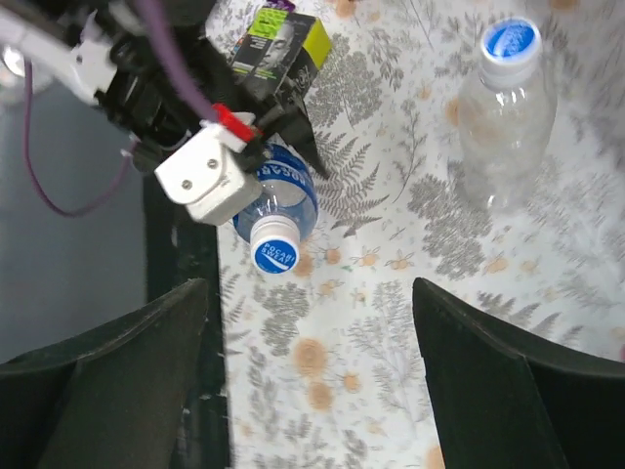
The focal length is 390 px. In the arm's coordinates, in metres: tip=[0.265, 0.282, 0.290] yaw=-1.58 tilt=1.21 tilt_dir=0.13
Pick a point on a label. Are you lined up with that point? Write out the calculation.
Label: pixel (276, 256)
Going straight down, the gripper lands at: (410, 334)
Gap right in the picture ≈ -0.046 m
Gap up in the picture ≈ 0.034 m
Picture right, in the arm's axes = (cos(yaw), sin(yaw)) = (cos(-1.58), sin(-1.58)) = (-0.009, -1.000)
Picture up, in the arm's axes = (-sin(yaw), cos(yaw)) = (1.000, -0.009)
Move = gap right × picture right + gap up × picture up = -0.046 × (-0.009, -1.000) + 0.034 × (1.000, -0.009) = (0.034, 0.046) m
Goal = tip + move = (0.265, 0.282) + (0.034, 0.046) = (0.299, 0.328) m
Distance to move = √(0.034² + 0.046²) = 0.057 m
Lined up (within 0.02 m)? 0.057 ≥ 0.02, so no
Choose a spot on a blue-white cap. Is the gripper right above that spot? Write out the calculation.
Blue-white cap: pixel (511, 46)
Going straight down, the gripper lands at: (410, 334)
Gap right in the picture ≈ 0.096 m
Gap up in the picture ≈ 0.137 m
Picture right, in the arm's axes = (cos(yaw), sin(yaw)) = (cos(-1.58), sin(-1.58)) = (-0.009, -1.000)
Picture up, in the arm's axes = (-sin(yaw), cos(yaw)) = (1.000, -0.009)
Move = gap right × picture right + gap up × picture up = 0.096 × (-0.009, -1.000) + 0.137 × (1.000, -0.009) = (0.136, -0.097) m
Goal = tip + move = (0.265, 0.282) + (0.136, -0.097) = (0.401, 0.185) m
Distance to move = √(0.136² + (-0.097)²) = 0.167 m
Lined up (within 0.02 m)? 0.167 ≥ 0.02, so no
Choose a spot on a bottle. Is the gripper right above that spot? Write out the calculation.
Bottle: pixel (509, 97)
Going straight down, the gripper lands at: (410, 334)
Gap right in the picture ≈ 0.096 m
Gap up in the picture ≈ 0.126 m
Picture right, in the arm's axes = (cos(yaw), sin(yaw)) = (cos(-1.58), sin(-1.58)) = (-0.009, -1.000)
Picture up, in the arm's axes = (-sin(yaw), cos(yaw)) = (1.000, -0.009)
Move = gap right × picture right + gap up × picture up = 0.096 × (-0.009, -1.000) + 0.126 × (1.000, -0.009) = (0.125, -0.097) m
Goal = tip + move = (0.265, 0.282) + (0.125, -0.097) = (0.390, 0.185) m
Distance to move = √(0.125² + (-0.097)²) = 0.158 m
Lined up (within 0.02 m)? 0.158 ≥ 0.02, so no
